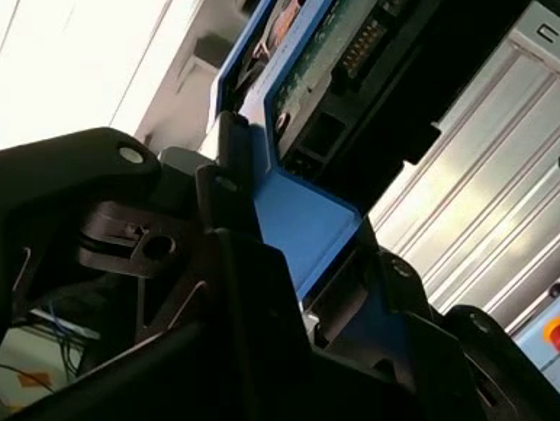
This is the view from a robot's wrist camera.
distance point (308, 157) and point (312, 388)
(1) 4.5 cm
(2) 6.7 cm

(2) 6.7 cm

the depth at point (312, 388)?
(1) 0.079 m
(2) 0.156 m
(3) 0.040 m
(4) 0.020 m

(1) 0.079 m

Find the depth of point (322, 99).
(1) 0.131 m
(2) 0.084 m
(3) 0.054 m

(1) 0.131 m

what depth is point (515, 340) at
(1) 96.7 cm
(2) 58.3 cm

(2) 58.3 cm

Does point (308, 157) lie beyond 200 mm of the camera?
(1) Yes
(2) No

(2) No

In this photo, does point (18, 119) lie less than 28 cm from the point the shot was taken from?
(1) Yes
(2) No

(2) No

